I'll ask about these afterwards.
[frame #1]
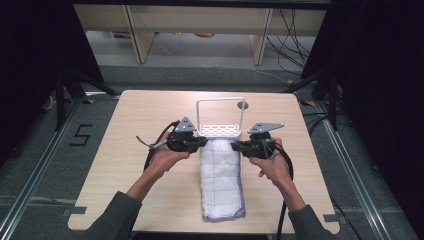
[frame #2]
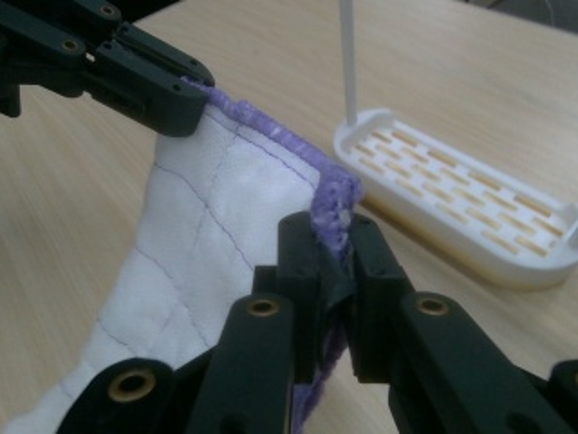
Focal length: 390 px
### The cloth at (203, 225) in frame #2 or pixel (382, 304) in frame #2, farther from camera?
The cloth at (203, 225) in frame #2

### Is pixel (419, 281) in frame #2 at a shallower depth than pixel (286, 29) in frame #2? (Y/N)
Y

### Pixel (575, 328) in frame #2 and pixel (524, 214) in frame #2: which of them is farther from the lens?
Pixel (524, 214) in frame #2

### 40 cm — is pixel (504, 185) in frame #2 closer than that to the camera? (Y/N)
Y

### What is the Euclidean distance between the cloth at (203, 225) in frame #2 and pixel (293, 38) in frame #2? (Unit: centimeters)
Around 33.3 cm

